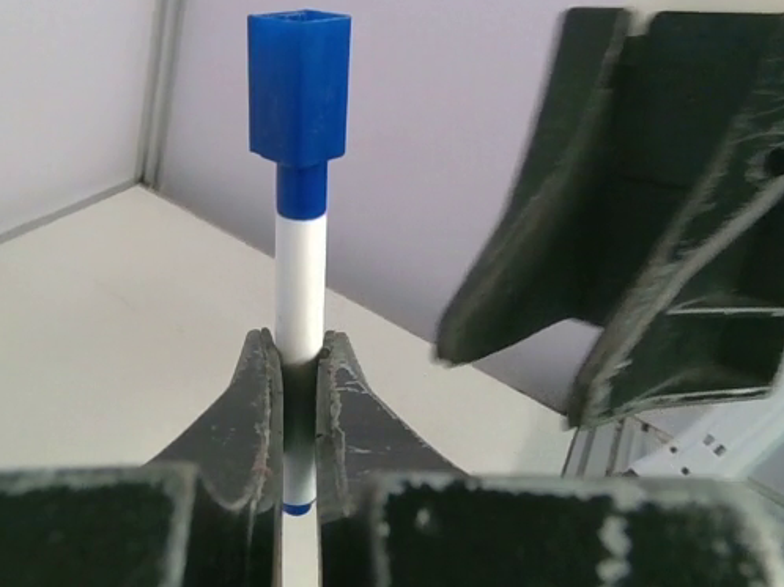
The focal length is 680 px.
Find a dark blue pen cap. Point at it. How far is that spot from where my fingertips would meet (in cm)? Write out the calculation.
Where the fingertips would meet: at (304, 346), depth ≈ 14.9 cm
Dark blue pen cap: at (296, 38), depth ≈ 9.9 cm
Ahead = object depth - fingertip depth = 9.9 - 14.9 = -5.0 cm
Right of the fingertips ≈ -0.1 cm
Down from the fingertips ≈ -5.1 cm
Distance = sqrt(ahead^2 + right^2 + down^2) = sqrt((-5.0)^2 + (-0.1)^2 + (-5.1)^2) = 7.1 cm
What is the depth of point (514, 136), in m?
0.798
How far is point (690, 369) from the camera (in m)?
0.174
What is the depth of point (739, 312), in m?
0.179
